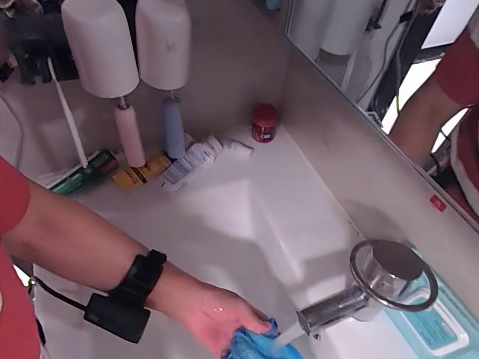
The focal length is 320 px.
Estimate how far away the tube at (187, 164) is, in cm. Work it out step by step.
Endpoints: (161, 187), (219, 141)
Real size ≈ 14.6 cm
Apparent size = √((219 - 161)² + (187 - 141)²) = 74 px
Depth = focal length × real size / apparent size = 320 × 14.6 / 74 = 63.1 cm
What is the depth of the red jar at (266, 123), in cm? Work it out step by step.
Endpoints: (264, 103), (264, 143)
Real size ≈ 9.0 cm
Apparent size = 143 - 103 = 40 px
Depth = focal length × real size / apparent size = 320 × 9.0 / 40 = 72.0 cm
